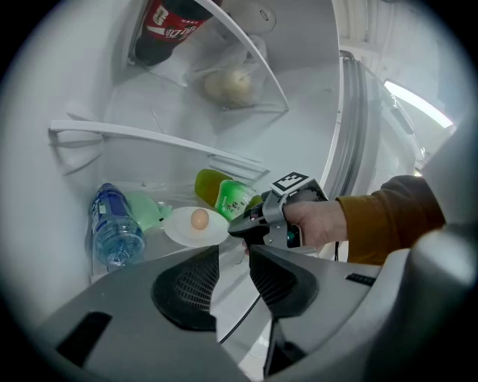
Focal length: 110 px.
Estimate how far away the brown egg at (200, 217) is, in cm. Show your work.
True size ≈ 4.7 cm
Opposite edges: (200, 209), (200, 230)
Size in the image = 230 − 209 = 21 px
Distance from the camera = focal length × true size ÷ size in the image = 110 × 4.7 ÷ 21 = 24.6 cm
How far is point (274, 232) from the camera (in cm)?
14.5
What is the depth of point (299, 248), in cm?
11.3
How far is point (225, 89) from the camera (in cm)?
27.6
